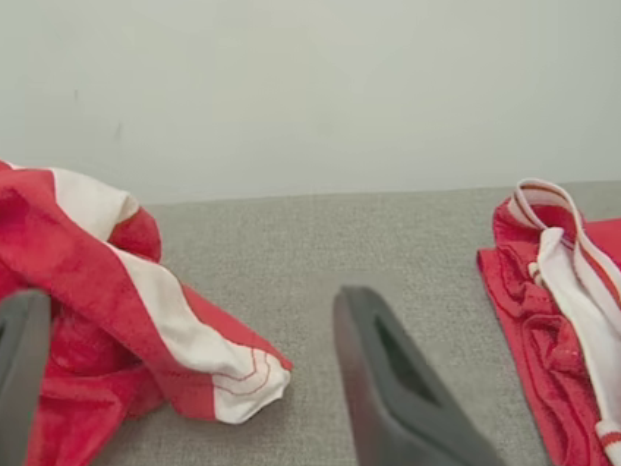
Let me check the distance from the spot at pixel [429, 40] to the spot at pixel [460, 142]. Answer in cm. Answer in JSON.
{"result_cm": 9.0}
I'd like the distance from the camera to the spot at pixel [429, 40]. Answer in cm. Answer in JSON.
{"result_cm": 60.4}
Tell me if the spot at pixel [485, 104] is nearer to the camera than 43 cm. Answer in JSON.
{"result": false}
